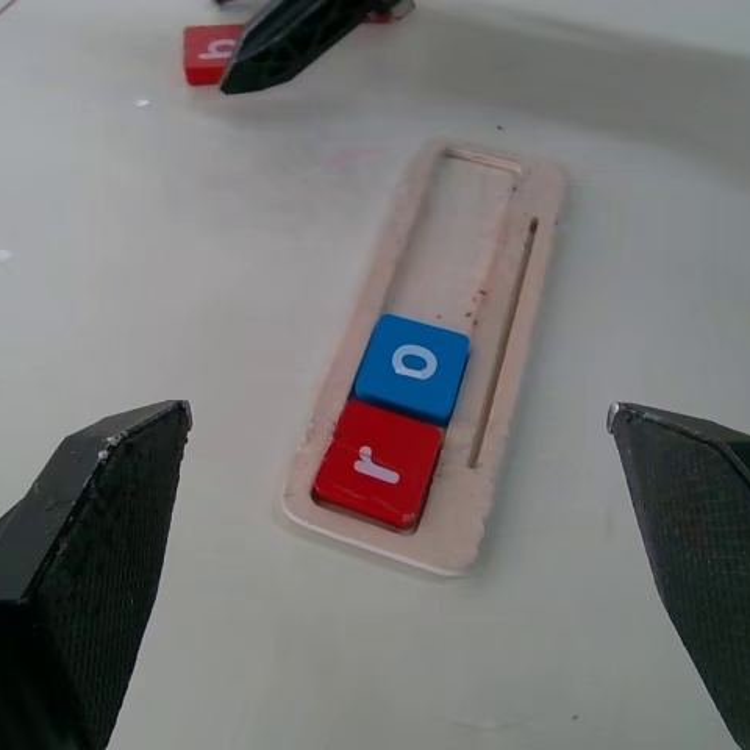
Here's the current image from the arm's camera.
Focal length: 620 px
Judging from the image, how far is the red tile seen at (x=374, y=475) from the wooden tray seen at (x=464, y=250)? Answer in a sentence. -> It comes to 9.5 centimetres.
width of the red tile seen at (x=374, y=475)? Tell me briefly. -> About 3.1 centimetres, judging by the image.
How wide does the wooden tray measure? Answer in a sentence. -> It's about 5.9 centimetres across.
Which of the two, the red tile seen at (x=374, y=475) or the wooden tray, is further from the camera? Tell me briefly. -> the wooden tray
